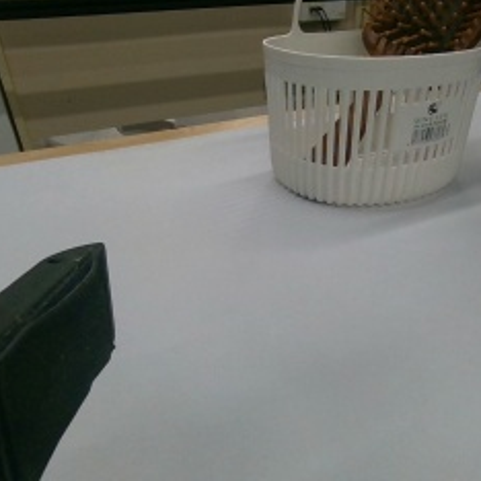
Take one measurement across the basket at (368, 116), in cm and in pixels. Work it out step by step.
Actual size: about 14.4 cm
Edges: (265, 82), (465, 138)
Apparent size = sqrt((465 - 265)^2 + (138 - 82)^2) = 208 px
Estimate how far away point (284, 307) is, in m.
0.226
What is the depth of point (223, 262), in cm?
26.1
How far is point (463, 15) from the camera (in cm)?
30.0
